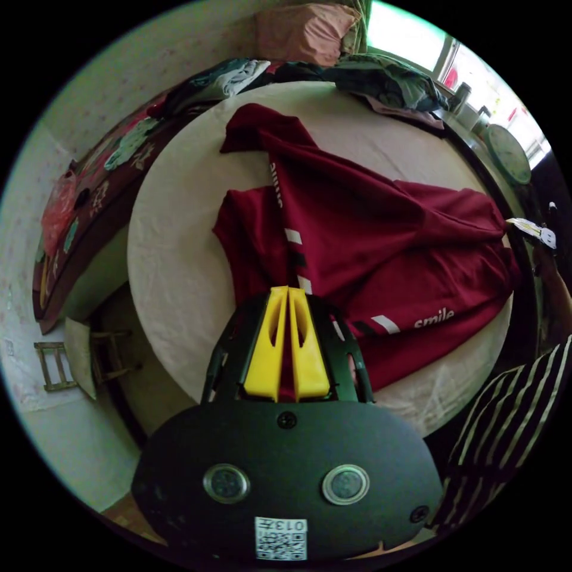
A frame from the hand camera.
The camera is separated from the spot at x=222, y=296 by 18.2 cm.
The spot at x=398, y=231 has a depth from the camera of 17.4 cm.
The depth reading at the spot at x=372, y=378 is 15.8 cm.
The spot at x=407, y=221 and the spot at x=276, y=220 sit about 16.7 cm from each other.
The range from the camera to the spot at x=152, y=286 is 18.6 cm.
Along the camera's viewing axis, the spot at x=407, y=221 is 17.0 cm out.
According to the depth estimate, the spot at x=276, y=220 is 18.7 cm from the camera.
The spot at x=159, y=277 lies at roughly 18.8 cm from the camera.
